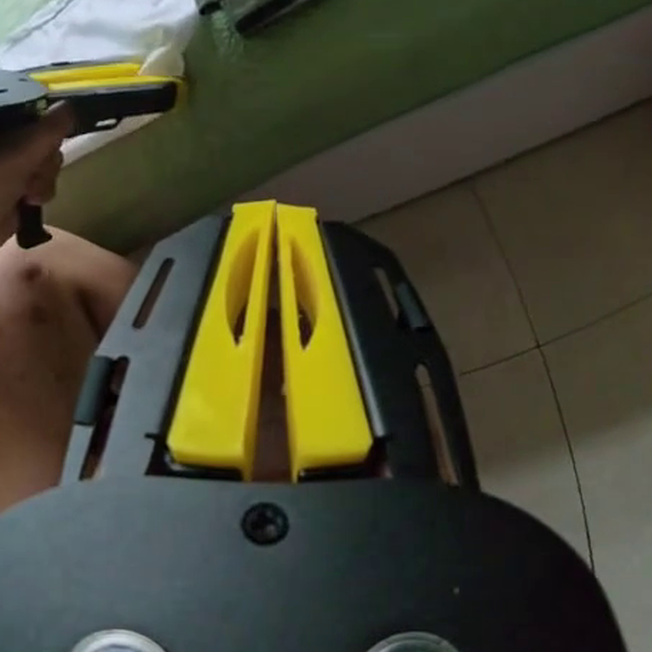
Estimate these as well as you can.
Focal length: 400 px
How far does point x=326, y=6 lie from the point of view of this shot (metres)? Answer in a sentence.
The distance from the camera to point x=326, y=6 is 0.232 metres.

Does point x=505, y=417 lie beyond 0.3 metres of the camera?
Yes

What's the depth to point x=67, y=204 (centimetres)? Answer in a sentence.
Seen from the camera, point x=67, y=204 lies at a depth of 36.4 centimetres.

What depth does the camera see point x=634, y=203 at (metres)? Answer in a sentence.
From where the picture was taken, point x=634, y=203 is about 0.542 metres away.

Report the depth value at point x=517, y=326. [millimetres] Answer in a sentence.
The depth of point x=517, y=326 is 607 millimetres.

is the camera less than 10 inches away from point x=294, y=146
No

